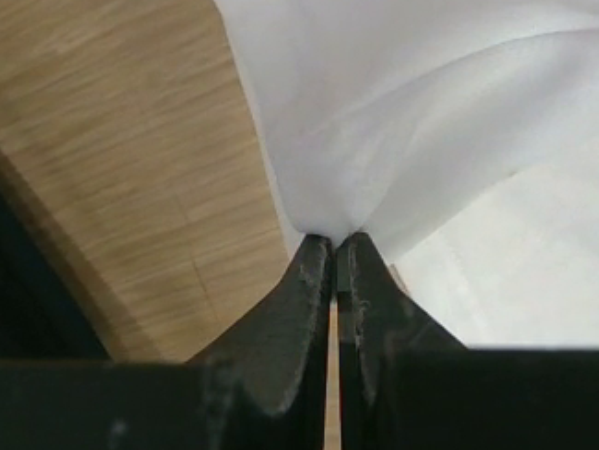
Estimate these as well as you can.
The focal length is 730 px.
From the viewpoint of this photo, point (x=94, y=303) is 11 inches away.
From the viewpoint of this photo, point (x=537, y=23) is 7 inches away.
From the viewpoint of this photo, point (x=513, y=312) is 10 inches away.
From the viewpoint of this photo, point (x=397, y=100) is 8 inches away.
